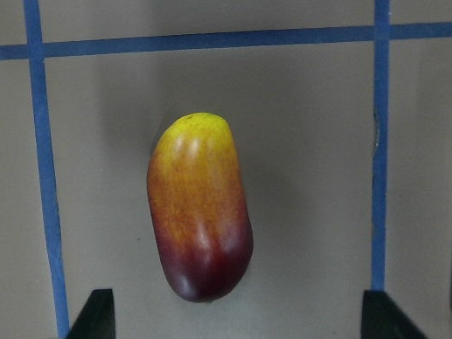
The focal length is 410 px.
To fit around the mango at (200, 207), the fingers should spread 64mm.
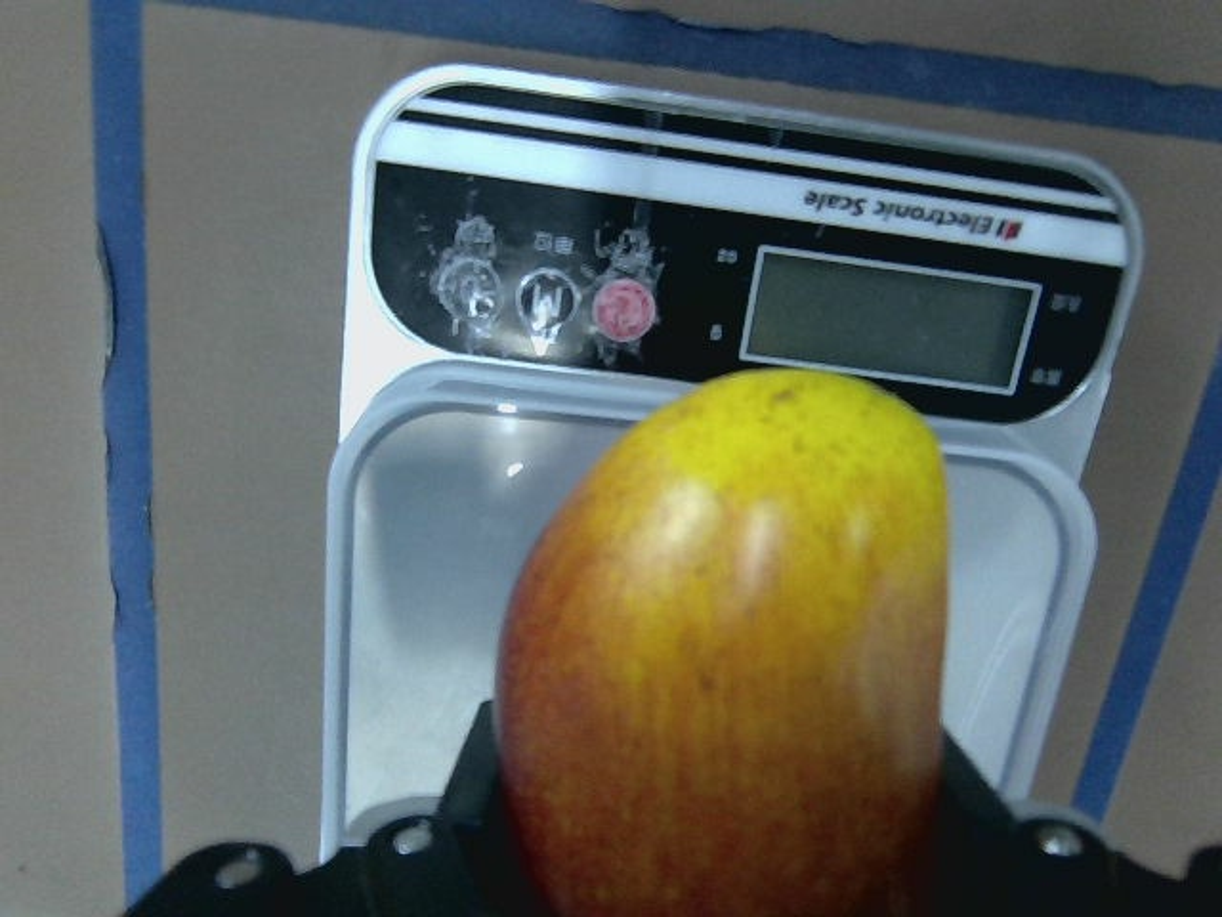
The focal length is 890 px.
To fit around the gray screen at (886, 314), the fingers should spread 21mm.
